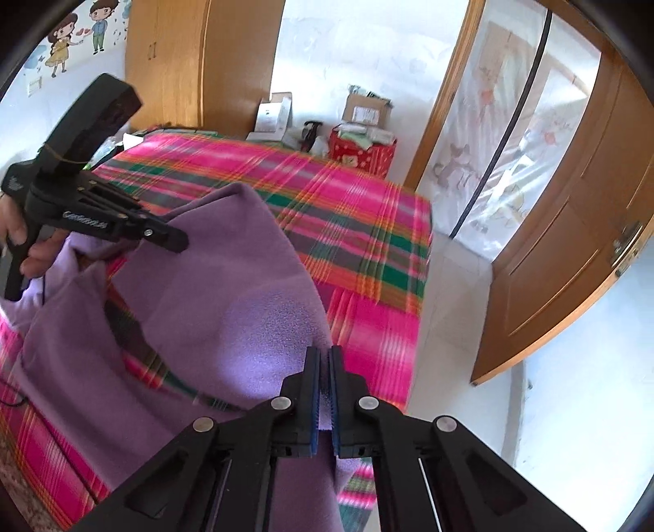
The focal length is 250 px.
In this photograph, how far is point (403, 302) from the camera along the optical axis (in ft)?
0.95

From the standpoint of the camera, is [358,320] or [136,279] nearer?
[136,279]

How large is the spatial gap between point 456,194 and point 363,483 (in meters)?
1.70

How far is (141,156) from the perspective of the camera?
16.77 inches

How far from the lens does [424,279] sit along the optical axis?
1.066 feet

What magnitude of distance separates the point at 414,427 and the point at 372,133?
1210 mm

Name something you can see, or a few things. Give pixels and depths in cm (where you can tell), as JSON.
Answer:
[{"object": "pale tiled floor", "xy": [458, 327], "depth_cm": 117.4}, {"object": "red box", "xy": [360, 154], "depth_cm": 102.7}, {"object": "plaid bed", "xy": [348, 213], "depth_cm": 38.4}, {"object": "wooden wardrobe", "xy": [204, 61]}, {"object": "wooden door", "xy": [572, 246]}, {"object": "garment", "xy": [229, 311], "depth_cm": 16.8}]

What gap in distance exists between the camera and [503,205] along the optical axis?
1298 mm

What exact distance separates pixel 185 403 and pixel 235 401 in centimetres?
5.1

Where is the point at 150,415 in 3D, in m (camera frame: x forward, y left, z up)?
(0.137, 0.132, -0.097)

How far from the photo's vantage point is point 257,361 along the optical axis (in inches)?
5.74

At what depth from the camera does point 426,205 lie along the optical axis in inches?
18.21

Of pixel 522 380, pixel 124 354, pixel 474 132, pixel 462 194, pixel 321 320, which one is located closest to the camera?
pixel 321 320

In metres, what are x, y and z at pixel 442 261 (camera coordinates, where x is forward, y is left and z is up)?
(1.478, -0.751, 0.164)

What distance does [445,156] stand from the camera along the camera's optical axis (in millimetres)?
1278

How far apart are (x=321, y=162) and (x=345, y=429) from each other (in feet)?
1.70

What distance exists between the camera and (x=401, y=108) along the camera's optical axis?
3.280ft

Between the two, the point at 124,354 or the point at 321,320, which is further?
the point at 124,354
